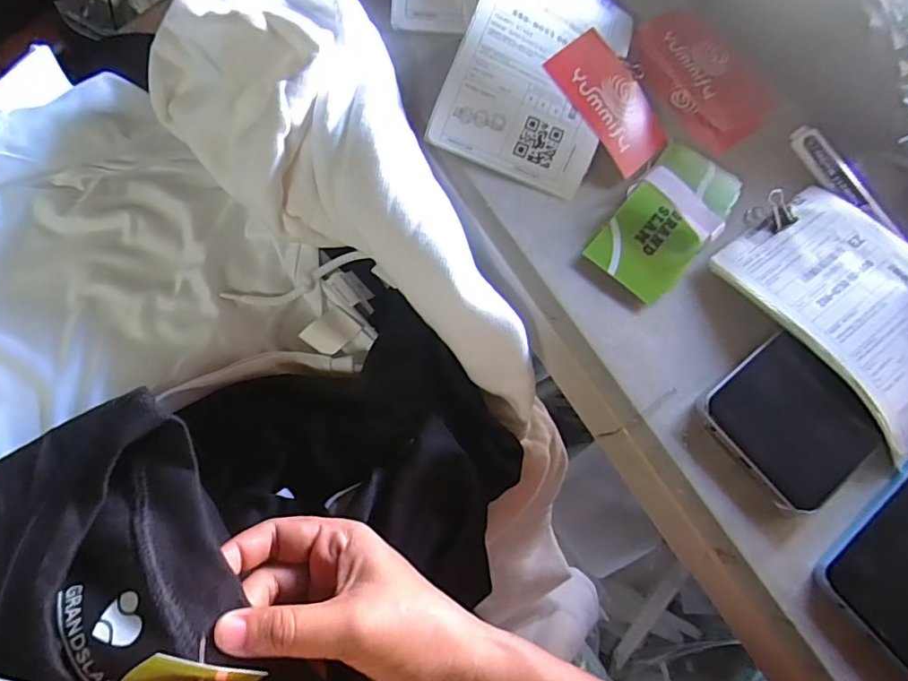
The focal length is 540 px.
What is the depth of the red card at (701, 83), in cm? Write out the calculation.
Edges: (641, 24), (753, 134)
Real size ~ 10.6 cm
Size in pixels = sqrt((753 - 641)**2 + (134 - 24)**2) = 157 px
Distance from the camera = focal length * real size / size in pixels = 540 * 10.6 / 157 = 36.5 cm
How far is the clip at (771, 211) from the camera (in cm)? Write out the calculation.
Edges: (750, 228), (791, 201)
Real size ~ 3.0 cm
Size in pixels = sqrt((791 - 750)**2 + (228 - 201)**2) = 49 px
Distance from the camera = focal length * real size / size in pixels = 540 * 3.0 / 49 = 33.1 cm
